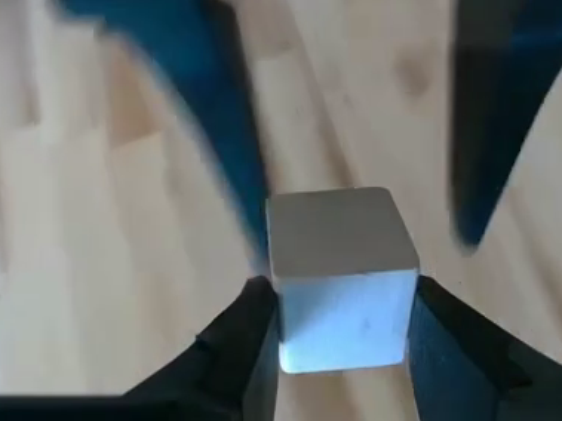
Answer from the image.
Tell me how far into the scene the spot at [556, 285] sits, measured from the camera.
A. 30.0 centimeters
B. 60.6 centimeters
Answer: A
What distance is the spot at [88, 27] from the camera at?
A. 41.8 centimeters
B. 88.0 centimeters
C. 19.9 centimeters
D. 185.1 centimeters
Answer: A
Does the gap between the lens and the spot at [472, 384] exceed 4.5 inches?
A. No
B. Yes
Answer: A
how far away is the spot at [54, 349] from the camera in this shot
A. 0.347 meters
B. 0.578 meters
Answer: A
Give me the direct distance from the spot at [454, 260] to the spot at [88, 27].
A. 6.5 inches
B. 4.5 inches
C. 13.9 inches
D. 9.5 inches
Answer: C
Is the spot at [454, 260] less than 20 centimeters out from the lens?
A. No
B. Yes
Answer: A
